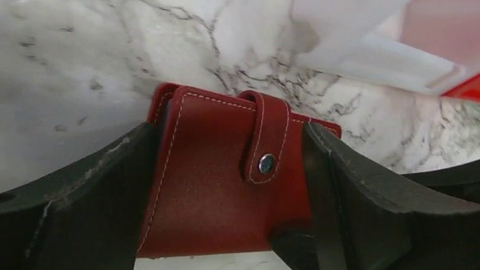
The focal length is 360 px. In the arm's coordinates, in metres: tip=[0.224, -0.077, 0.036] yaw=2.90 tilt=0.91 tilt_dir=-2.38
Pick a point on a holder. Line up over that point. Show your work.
Holder: pixel (216, 189)
Going straight down, the gripper lands at: (227, 129)
Gap right in the picture ~ -0.003 m
Gap up in the picture ~ -0.028 m
Picture right, in the arm's axes = (cos(yaw), sin(yaw)) = (cos(2.90), sin(2.90)) = (-0.971, 0.239)
Picture up, in the arm's axes = (-sin(yaw), cos(yaw)) = (-0.239, -0.971)
Move = gap right * picture right + gap up * picture up = -0.003 * (-0.971, 0.239) + (-0.028) * (-0.239, -0.971) = (0.010, 0.026) m
New position = tip + move = (0.224, -0.077) + (0.010, 0.026) = (0.234, -0.051) m
Length of the move = sqrt(0.010**2 + 0.026**2) = 0.028 m
Lined up before the move (within 0.02 m)? 0.028 >= 0.02, so no
